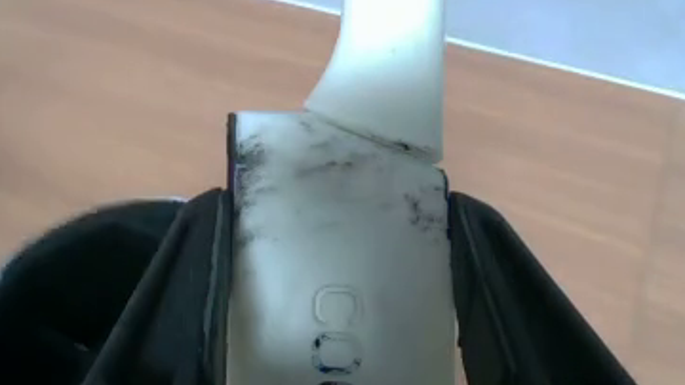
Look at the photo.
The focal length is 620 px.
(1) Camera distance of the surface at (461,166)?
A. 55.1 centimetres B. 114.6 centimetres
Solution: A
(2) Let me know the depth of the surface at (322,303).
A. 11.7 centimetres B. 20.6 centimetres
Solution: A
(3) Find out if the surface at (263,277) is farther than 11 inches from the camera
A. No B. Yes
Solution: A
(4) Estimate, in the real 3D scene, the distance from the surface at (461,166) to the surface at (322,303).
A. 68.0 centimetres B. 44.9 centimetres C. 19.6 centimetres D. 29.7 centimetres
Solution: B
